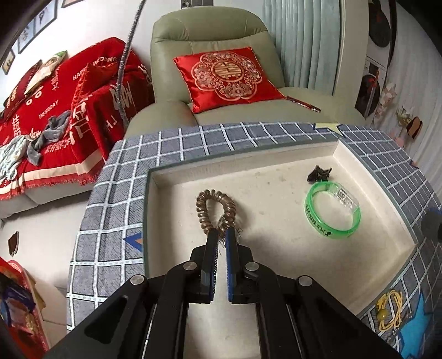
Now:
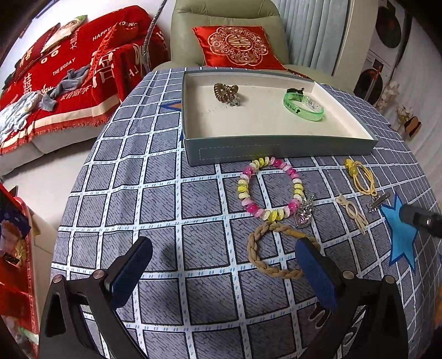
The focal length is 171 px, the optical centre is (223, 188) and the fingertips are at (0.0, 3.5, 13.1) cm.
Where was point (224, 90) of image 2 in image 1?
[213, 200]
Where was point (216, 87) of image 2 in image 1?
[199, 200]
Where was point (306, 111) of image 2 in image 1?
[339, 226]
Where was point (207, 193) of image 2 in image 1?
out of view
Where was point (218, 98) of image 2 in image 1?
[203, 228]
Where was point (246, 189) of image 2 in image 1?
out of view
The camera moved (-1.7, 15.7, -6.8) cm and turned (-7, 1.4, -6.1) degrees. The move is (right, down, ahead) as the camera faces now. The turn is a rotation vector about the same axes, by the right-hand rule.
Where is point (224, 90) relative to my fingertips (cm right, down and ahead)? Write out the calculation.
In image 1: (213, 200)
Lens distortion: too large to triangulate
Depth by eye ≈ 23.8 cm
Right of the camera ≈ 0.2 cm
Down from the camera ≈ -15.6 cm
Offset = (right, down, depth) - fingertips = (0.2, -15.6, 23.8) - (0.0, 3.5, 13.1) = (0.2, -19.1, 10.7) cm
Between the fingers? no
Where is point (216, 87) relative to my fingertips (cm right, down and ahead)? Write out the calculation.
In image 1: (199, 200)
Lens distortion: too large to triangulate
Depth by eye ≈ 24.3 cm
Right of the camera ≈ -1.1 cm
Down from the camera ≈ -16.6 cm
Offset = (right, down, depth) - fingertips = (-1.1, -16.6, 24.3) - (0.0, 3.5, 13.1) = (-1.1, -20.1, 11.2) cm
Between the fingers? no
